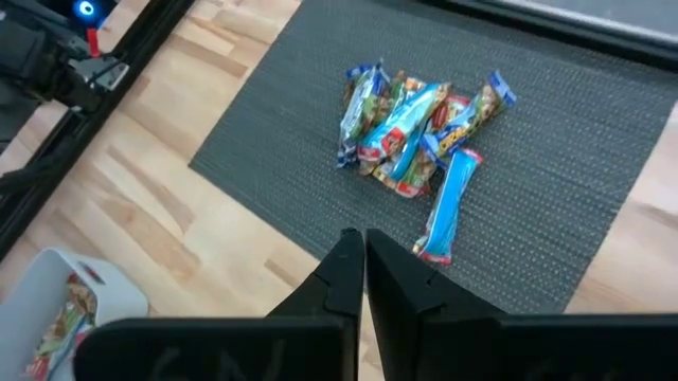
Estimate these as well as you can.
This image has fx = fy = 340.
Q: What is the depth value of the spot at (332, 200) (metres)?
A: The spot at (332, 200) sits about 0.418 metres away.
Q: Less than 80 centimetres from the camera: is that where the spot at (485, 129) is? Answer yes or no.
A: Yes
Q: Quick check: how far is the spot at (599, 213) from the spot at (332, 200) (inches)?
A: Straight line: 10.8 inches.
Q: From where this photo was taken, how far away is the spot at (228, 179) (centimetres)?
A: Approximately 47.5 centimetres.
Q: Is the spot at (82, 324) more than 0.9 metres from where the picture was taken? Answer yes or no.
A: No
